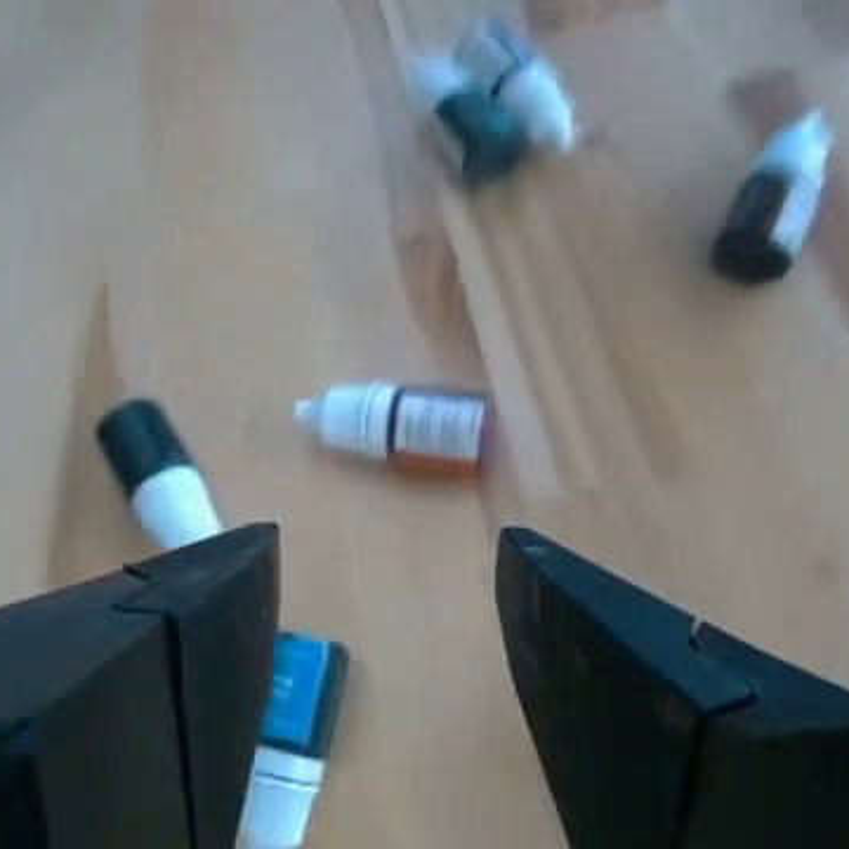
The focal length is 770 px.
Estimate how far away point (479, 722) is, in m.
0.17
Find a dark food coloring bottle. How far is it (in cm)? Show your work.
Position in the image: (765, 232)
Endpoints: (745, 181), (815, 214)
Apparent size = sqrt((815 - 745)^2 + (214 - 181)^2) = 77 px
True size: about 1.8 cm
Depth = focal length * true size / apparent size = 770 * 1.8 / 77 = 18.0 cm
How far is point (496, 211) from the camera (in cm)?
22.2
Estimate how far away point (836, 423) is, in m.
0.18
